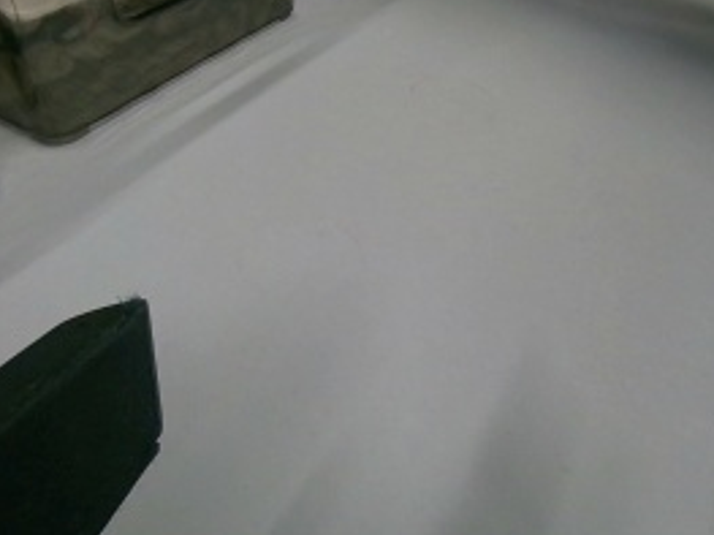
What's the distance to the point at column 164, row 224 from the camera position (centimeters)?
Close to 19.4cm.
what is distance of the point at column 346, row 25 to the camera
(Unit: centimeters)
It's 30.4cm away.
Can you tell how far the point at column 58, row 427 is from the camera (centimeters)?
Estimated at 6.4cm.
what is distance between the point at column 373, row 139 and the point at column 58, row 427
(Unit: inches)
roughly 7.6in
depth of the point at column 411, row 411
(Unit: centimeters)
The point at column 411, row 411 sits about 15.7cm away.
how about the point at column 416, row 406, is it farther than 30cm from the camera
no
